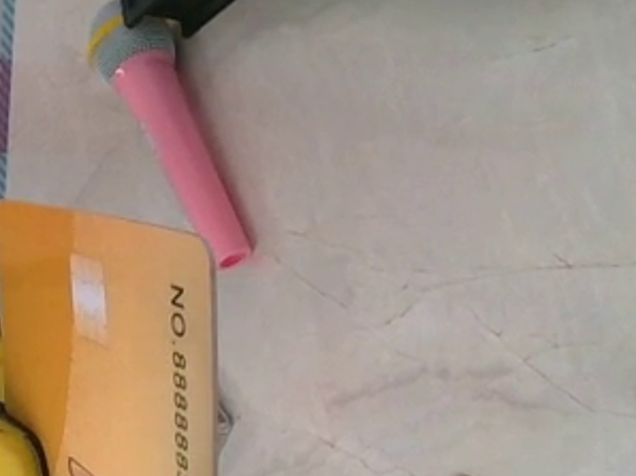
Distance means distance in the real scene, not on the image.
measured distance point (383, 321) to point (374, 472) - 0.069 m
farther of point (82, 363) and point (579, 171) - point (579, 171)
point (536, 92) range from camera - 0.326 m
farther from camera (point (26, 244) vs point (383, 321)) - point (383, 321)
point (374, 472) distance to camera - 0.382 m
